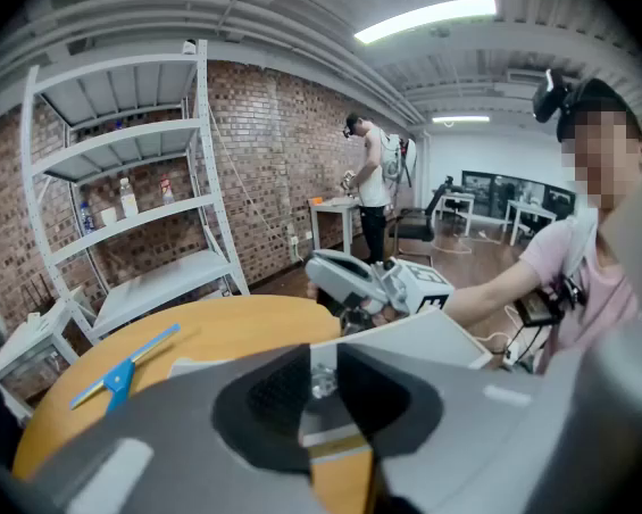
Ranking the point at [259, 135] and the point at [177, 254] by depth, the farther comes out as the point at [259, 135].
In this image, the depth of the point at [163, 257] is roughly 1.0 m.
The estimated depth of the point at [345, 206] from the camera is 1.7 m.
